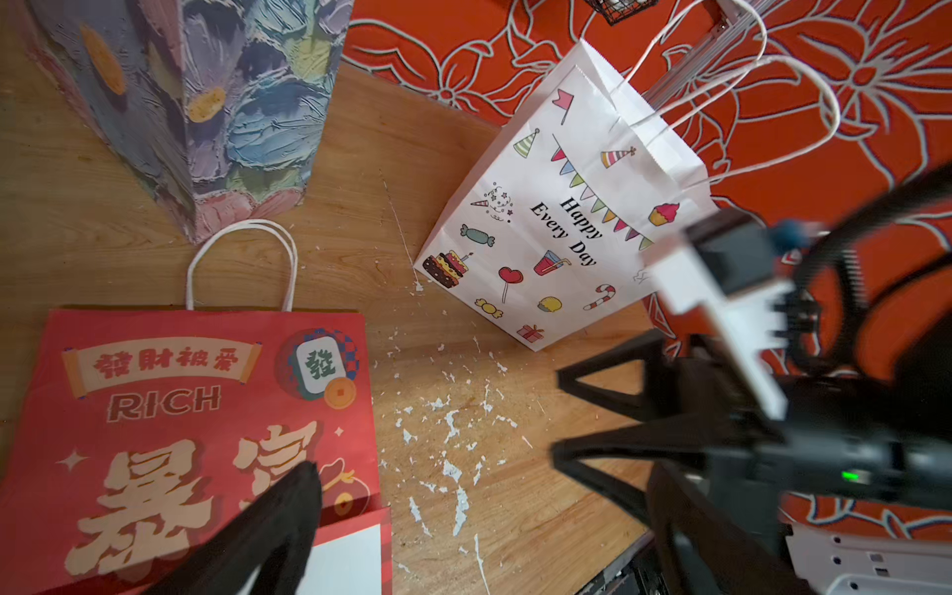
- How far is the bag at (176,407) from the end of the gripper fingers?
- 267 millimetres
